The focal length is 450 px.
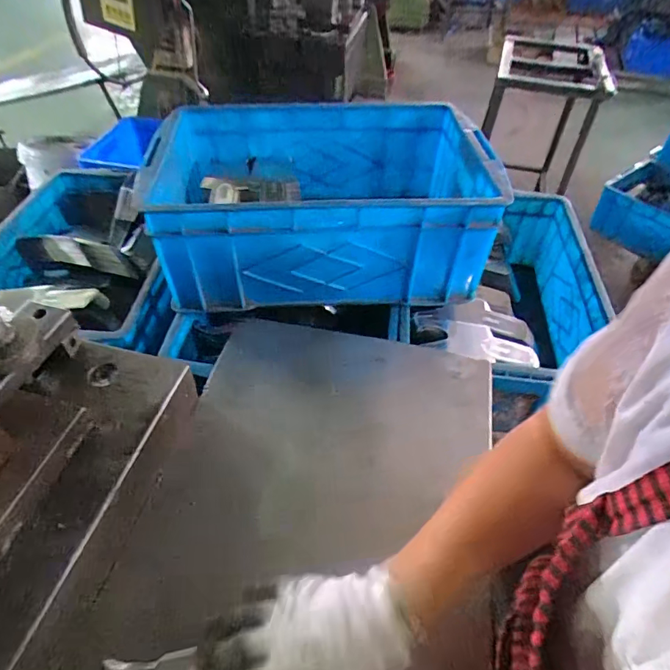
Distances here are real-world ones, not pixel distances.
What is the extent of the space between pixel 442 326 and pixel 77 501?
19.55 inches

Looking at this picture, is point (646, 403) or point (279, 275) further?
point (279, 275)

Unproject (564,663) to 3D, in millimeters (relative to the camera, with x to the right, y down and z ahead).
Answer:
(132, 189, 259)

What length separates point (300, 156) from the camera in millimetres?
765

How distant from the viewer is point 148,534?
426mm

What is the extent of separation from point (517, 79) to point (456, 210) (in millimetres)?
1286

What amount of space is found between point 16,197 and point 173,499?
6.817ft

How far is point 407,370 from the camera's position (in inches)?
23.47

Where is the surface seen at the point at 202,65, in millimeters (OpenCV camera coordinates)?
(-440, -897, 1517)

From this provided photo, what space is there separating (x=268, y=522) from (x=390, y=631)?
190 mm

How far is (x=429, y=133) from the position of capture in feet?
2.529

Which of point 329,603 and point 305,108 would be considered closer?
point 329,603

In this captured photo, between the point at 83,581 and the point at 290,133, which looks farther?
the point at 290,133

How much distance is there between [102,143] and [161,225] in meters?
1.113

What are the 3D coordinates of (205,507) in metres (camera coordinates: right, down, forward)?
(-0.132, 0.176, 0.455)

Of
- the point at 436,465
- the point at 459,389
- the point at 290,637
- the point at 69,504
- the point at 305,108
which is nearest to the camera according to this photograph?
the point at 290,637

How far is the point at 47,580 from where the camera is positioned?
1.187 feet

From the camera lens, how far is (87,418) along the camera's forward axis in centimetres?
43.6

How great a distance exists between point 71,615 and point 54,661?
0.032 meters

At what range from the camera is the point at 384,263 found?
60.7 cm

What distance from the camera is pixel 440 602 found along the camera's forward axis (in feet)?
0.990

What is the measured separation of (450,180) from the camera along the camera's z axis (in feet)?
2.351

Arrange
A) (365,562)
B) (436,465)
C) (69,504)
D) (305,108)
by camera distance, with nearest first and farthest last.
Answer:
(69,504), (365,562), (436,465), (305,108)
